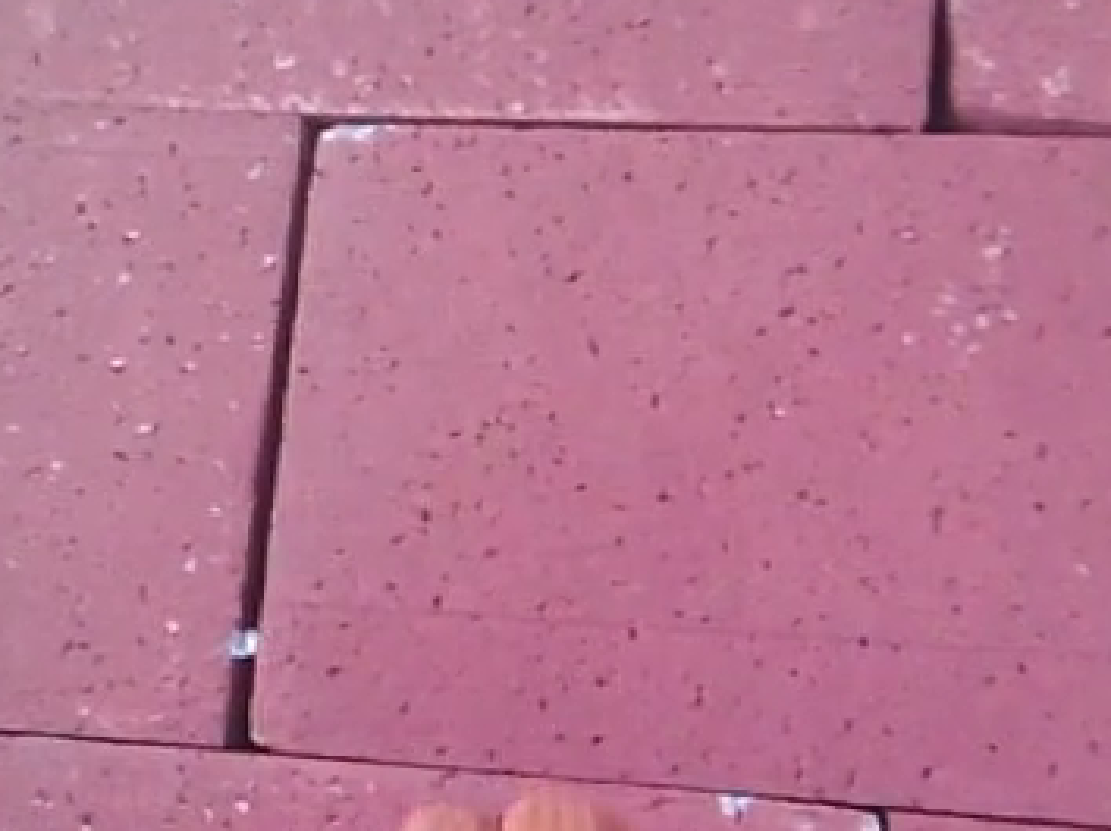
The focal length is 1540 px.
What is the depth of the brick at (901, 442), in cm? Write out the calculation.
Real size ≈ 11.6 cm
Edges: (889, 804), (912, 142)
Size in the image = √((912 - 889)² + (804 - 142)²) = 662 px
Depth = focal length × real size / size in the image = 1540 × 11.6 / 662 = 27.0 cm
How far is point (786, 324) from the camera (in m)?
0.28
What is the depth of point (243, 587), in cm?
28.2
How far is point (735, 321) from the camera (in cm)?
27.6
